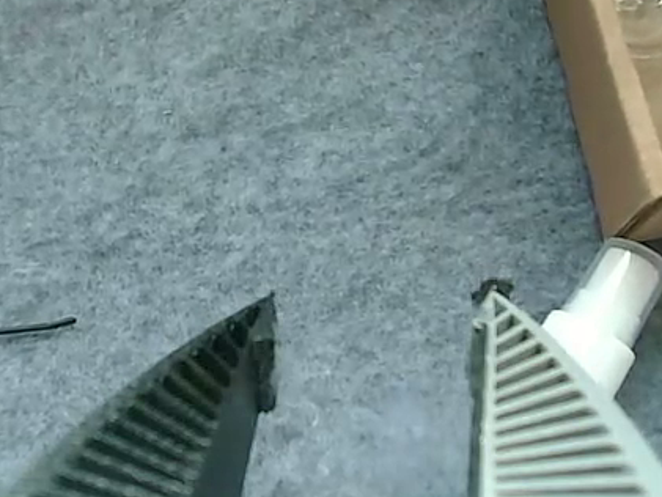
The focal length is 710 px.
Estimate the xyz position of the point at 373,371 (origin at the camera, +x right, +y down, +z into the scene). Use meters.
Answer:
(0.012, 0.034, 0.196)

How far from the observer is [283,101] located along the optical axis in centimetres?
21.8

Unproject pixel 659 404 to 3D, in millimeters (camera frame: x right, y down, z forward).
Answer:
(83, 39, 186)

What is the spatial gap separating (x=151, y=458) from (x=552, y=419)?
54 mm

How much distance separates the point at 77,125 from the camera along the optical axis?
0.23 m

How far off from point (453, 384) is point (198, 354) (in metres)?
0.10

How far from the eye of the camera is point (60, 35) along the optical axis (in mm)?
234

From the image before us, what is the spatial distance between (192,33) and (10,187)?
7.7 centimetres

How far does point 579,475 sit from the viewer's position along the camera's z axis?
0.09 metres

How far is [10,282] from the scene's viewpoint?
21.6cm

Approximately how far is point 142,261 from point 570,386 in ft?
0.46

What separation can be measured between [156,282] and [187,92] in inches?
2.43

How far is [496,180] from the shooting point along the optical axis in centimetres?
20.4

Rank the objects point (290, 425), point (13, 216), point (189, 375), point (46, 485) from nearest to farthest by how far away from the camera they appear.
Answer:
point (46, 485) < point (189, 375) < point (290, 425) < point (13, 216)

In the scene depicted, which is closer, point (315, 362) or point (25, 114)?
point (315, 362)

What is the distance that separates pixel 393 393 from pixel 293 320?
0.112 ft

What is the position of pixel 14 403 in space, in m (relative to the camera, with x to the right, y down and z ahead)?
(-0.093, 0.045, 0.207)

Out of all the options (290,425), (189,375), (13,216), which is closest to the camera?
(189,375)

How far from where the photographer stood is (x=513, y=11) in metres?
0.21

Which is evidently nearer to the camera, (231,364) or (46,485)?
(46,485)

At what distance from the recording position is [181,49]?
22.6 cm

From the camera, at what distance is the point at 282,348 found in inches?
7.90

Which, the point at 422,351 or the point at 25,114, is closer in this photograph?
the point at 422,351
